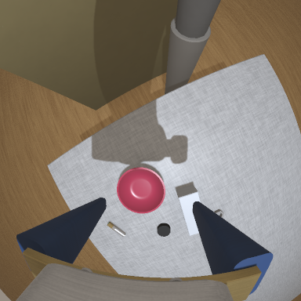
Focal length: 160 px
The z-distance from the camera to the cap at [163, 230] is 0.30 m.
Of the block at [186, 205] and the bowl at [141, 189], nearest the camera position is the block.
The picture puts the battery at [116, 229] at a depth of 0.31 m.
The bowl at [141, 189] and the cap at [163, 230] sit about 0.10 m from each other.
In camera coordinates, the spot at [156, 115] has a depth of 0.30 m.
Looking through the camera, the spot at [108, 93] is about 0.82 m away.
